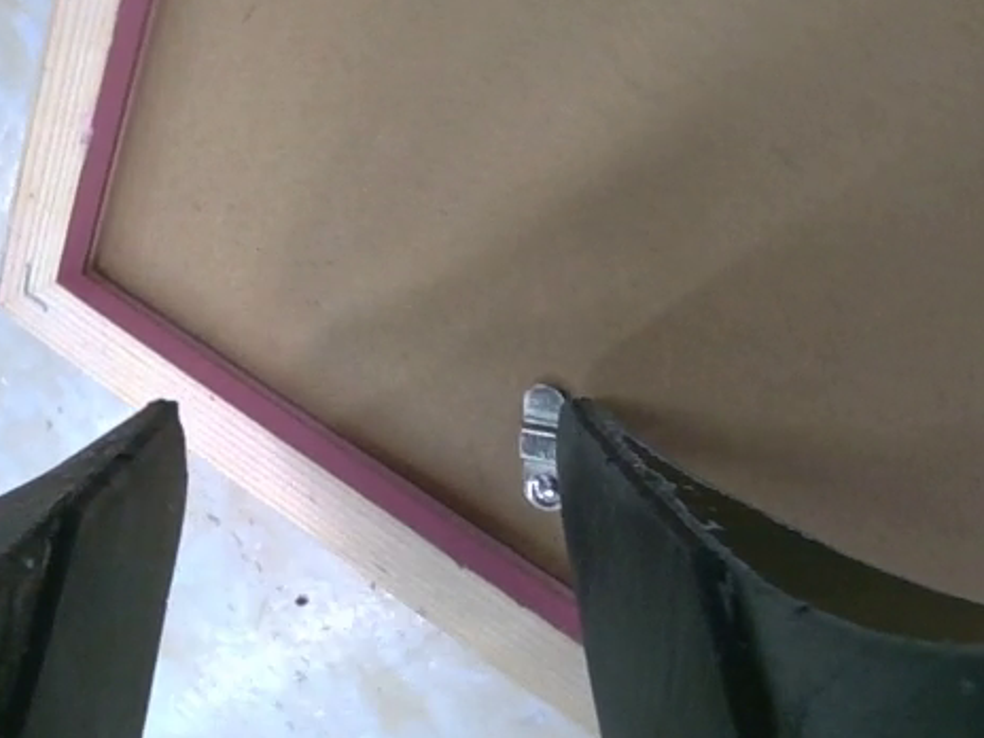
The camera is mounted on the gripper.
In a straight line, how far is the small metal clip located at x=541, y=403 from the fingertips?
The gap from the gripper tips to the small metal clip located at x=541, y=403 is around 2.8 centimeters.
